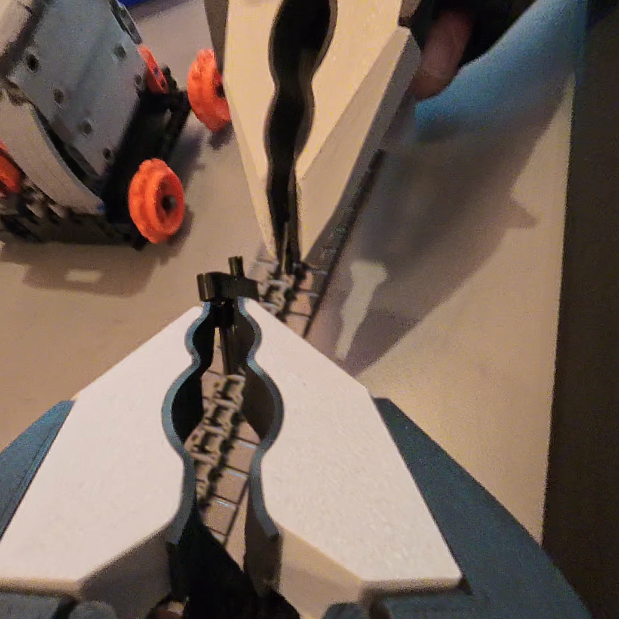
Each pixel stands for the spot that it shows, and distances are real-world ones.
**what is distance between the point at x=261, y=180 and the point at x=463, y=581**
~120mm

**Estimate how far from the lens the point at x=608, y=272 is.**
~181mm

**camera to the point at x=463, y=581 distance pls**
~65mm

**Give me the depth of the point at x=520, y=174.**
~232mm

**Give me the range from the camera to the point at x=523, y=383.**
~184mm

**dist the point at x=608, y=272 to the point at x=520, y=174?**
~69mm

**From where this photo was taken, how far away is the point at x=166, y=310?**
~236mm

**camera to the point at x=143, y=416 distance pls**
~84mm

